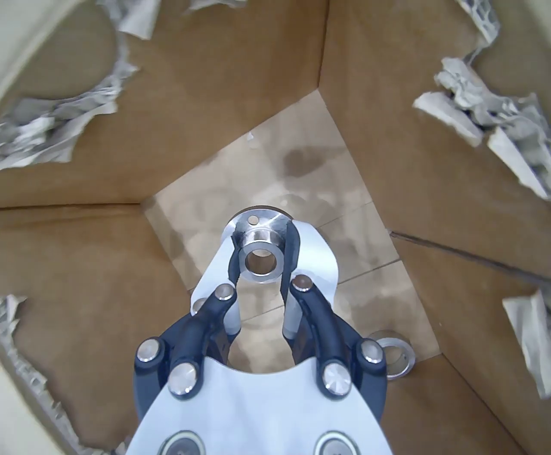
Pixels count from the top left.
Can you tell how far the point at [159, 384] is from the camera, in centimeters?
It's roughly 5.9 cm from the lens.

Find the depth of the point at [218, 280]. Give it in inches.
About 3.6 in from the camera.

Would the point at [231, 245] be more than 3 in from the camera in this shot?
Yes.

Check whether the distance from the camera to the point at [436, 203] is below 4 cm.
No.

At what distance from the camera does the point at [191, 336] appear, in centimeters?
Looks like 6.7 cm.

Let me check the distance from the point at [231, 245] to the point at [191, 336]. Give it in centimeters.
5.2 cm

